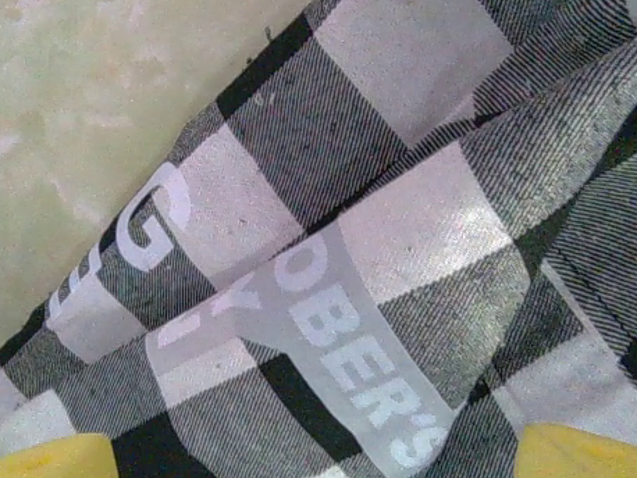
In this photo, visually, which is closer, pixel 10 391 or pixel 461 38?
pixel 461 38

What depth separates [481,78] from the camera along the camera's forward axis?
0.131 metres

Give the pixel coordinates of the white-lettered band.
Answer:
(372, 381)

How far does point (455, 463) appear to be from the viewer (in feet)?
0.522

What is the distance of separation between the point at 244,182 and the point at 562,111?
83 mm

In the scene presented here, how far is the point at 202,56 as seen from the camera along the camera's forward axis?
16.4 cm

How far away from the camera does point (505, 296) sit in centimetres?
12.4

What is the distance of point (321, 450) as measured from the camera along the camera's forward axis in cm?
14.9

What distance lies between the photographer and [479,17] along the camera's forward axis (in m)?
0.127

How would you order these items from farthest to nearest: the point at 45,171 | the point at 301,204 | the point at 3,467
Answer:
1. the point at 45,171
2. the point at 301,204
3. the point at 3,467

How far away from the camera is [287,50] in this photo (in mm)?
141

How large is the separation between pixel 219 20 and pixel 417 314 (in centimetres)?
10.3

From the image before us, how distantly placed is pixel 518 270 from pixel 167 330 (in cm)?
9.8

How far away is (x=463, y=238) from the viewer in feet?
0.389

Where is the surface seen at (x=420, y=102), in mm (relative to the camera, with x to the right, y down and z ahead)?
(25, -34, 135)

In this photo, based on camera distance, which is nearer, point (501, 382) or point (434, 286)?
point (434, 286)

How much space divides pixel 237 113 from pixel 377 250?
0.057 m

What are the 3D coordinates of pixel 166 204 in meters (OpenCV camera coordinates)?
(-0.045, -0.010, 0.158)
